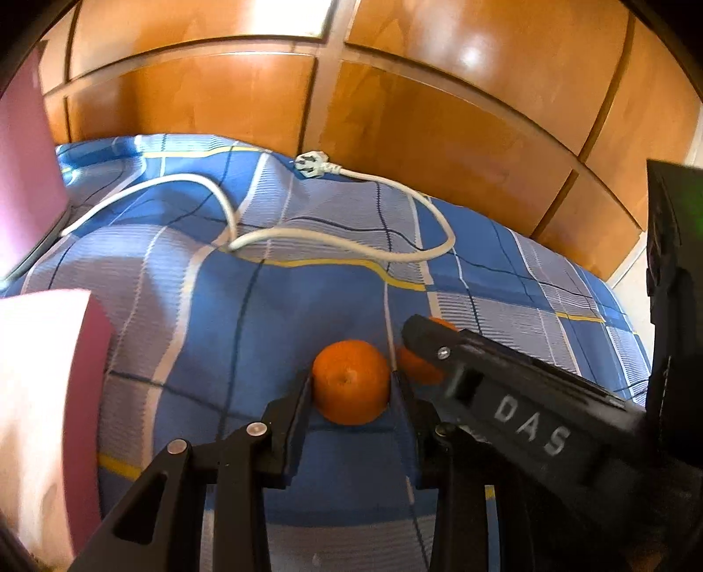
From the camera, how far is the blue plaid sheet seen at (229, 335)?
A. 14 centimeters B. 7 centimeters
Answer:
A
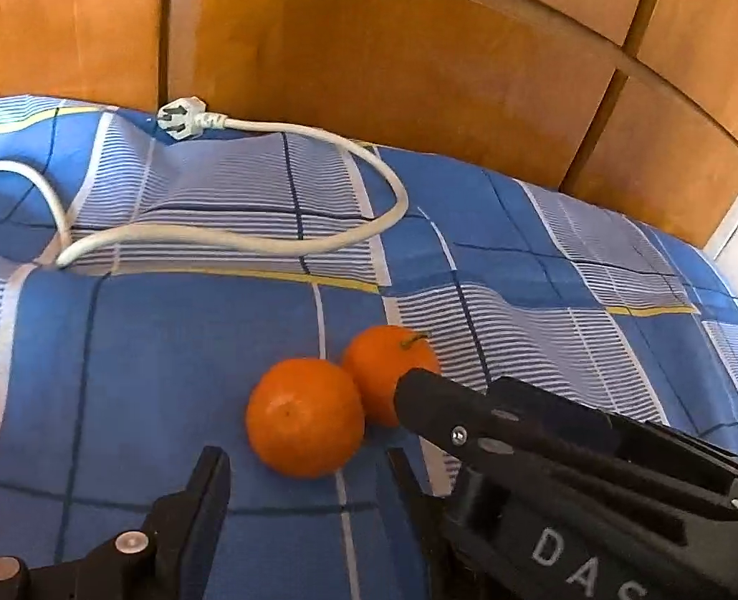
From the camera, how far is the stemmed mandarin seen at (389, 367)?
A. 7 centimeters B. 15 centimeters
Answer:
B
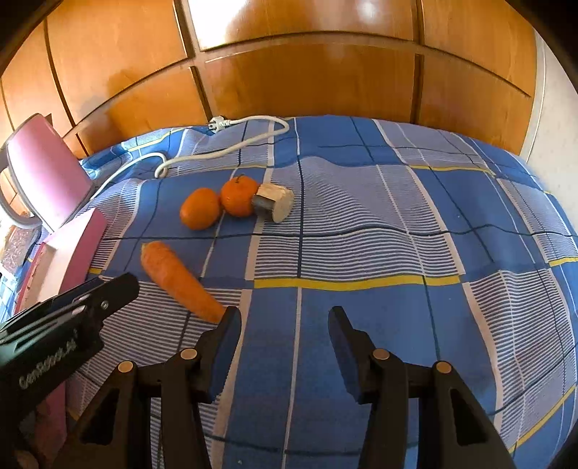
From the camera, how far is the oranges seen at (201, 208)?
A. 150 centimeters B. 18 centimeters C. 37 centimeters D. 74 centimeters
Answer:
B
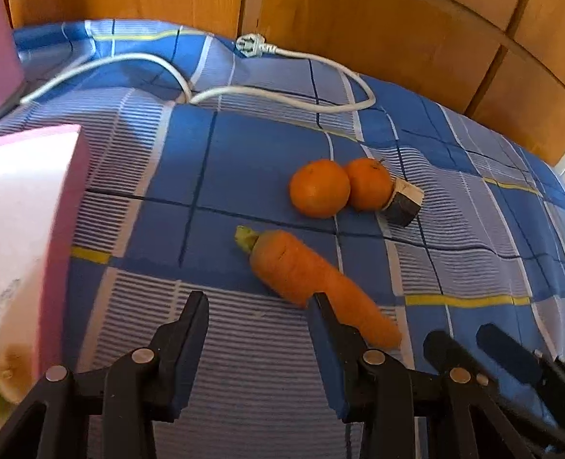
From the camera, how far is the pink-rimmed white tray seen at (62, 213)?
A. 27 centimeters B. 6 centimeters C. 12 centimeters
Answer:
C
